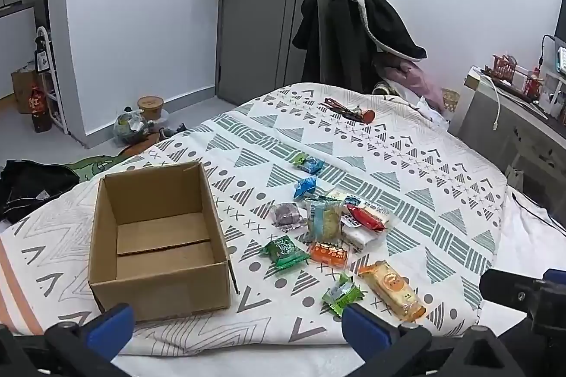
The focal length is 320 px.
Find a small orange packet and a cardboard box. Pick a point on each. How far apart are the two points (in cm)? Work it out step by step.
Small orange packet: at (329, 252), depth ≈ 44.3 cm
Cardboard box: at (160, 244), depth ≈ 47.8 cm
Gap across the image ≈ 24.7 cm
Depth gap = 47.8 − 44.3 = 3.5 cm
Total distance = √(gap across the image² + depth gap²) = √(24.7² + 3.5²) = 24.9 cm
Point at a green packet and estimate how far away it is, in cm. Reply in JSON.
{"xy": [284, 250], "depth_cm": 43.8}
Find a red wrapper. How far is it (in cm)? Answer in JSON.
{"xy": [365, 217], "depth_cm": 47.4}
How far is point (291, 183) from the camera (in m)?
0.601
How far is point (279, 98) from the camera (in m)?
0.866
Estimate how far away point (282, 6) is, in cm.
134.3
